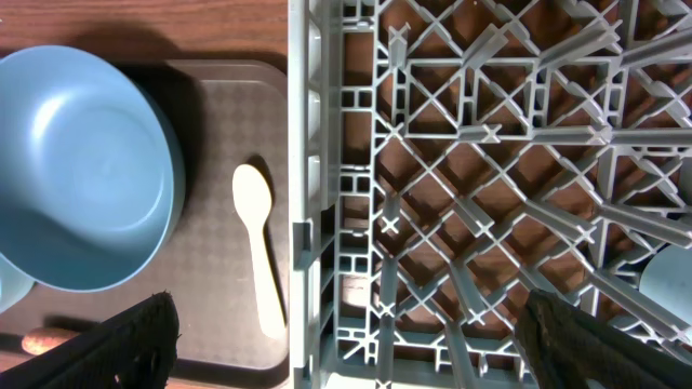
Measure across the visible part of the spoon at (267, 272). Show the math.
Real size ≈ 15.9 cm
Endpoints: (245, 165), (281, 335)
Size in the image = √((281 − 245)² + (335 − 165)²) = 174 px
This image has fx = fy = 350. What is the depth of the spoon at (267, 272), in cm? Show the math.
Depth = focal length × real size ÷ size in the image = 350 × 15.9 ÷ 174 = 32.0 cm
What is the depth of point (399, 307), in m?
0.298
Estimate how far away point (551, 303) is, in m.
0.080
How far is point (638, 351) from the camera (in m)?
0.061
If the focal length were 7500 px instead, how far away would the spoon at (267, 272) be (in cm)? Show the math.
Depth = focal length × real size ÷ size in the image = 7500 × 15.9 ÷ 174 = 685.3 cm
